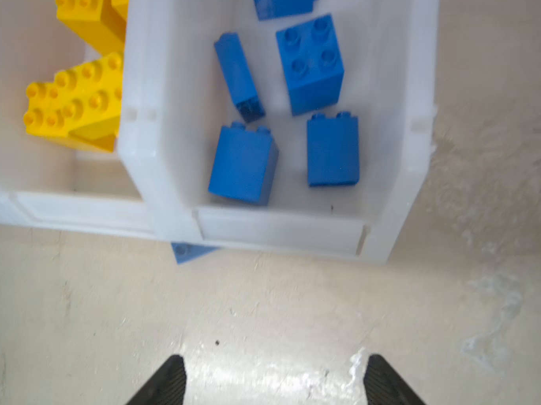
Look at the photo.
With pixel rows counted downward from the top edge, which has the smaller row number, the blue wedged brick at (186, 251) or the blue lego brick at (307, 42)? Answer: the blue lego brick
Suppose the blue lego brick at (307, 42) was accidentally set down in the blue wedged brick at (186, 251)'s spot. To return it, should it go left or right in this view? Answer: right
Suppose the gripper picks items starting from the bottom of the frame and working up. Which of the blue wedged brick at (186, 251) or the blue lego brick at (307, 42) does it pick second? Answer: the blue lego brick
Asked to hand over the right-hand one of the two as seen in the picture, which would you give, the blue wedged brick at (186, 251) or the blue lego brick at (307, 42)? Answer: the blue lego brick
